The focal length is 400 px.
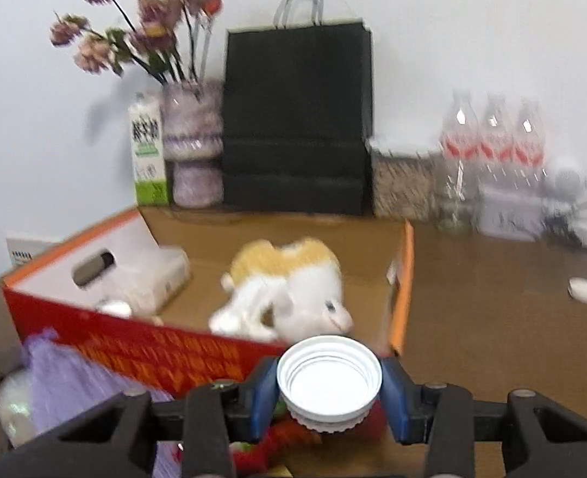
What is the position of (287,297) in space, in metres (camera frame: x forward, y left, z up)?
(0.313, 0.005, -0.045)

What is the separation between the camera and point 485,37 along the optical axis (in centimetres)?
60.2

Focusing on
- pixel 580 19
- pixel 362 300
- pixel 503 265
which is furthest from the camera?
pixel 580 19

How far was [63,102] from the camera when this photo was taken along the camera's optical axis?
0.94 metres

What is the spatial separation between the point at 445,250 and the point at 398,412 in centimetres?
46.9

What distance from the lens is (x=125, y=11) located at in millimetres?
798

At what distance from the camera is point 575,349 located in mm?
291

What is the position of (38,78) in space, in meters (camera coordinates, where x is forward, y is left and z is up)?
(0.945, 0.750, 0.479)

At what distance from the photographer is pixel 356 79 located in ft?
1.96

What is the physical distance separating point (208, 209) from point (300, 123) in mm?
241

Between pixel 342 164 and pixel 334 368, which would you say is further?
pixel 342 164

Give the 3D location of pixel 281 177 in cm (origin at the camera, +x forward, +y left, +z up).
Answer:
(69.0, 2.1, 10.5)

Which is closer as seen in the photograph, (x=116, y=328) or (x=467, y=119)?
(x=116, y=328)

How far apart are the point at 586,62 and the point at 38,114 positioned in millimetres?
1351

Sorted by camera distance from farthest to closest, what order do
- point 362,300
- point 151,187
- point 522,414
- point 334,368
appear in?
point 151,187, point 362,300, point 334,368, point 522,414

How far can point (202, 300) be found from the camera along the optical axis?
0.41m

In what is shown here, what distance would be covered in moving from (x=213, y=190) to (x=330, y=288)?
495mm

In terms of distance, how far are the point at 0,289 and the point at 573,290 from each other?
0.74 meters

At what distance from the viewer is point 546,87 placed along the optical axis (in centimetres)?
59.0

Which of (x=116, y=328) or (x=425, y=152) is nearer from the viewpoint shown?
(x=116, y=328)

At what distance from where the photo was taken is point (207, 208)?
76.2 centimetres

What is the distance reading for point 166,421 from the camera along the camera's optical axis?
8.8cm

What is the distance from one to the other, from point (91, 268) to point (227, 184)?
1.215 ft
